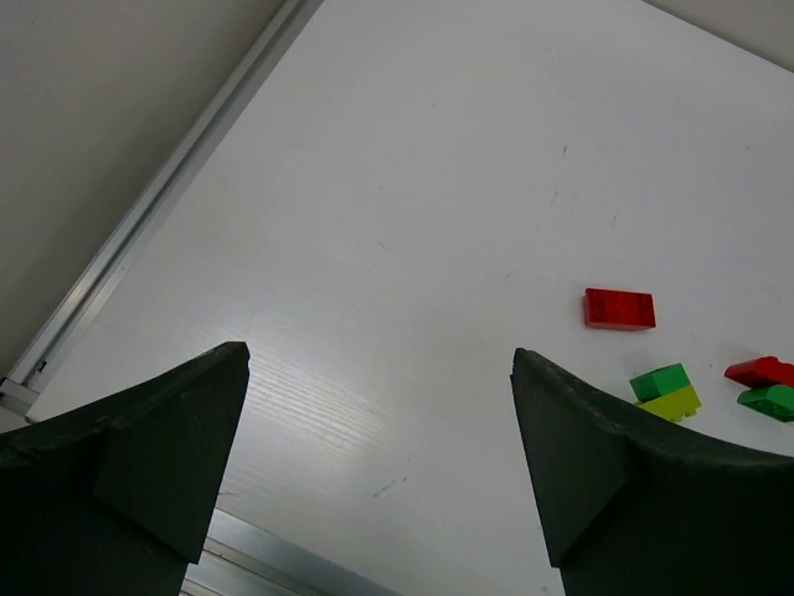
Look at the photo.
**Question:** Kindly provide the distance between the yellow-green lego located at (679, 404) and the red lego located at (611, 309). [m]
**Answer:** ~0.093m.

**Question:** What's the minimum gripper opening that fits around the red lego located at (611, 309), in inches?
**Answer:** ~1.4in.

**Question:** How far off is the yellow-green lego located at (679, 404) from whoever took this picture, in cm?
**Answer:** ~39.3cm.

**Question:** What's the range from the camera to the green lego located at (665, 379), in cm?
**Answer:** ~39.9cm.

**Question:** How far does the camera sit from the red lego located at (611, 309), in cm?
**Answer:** ~42.5cm.

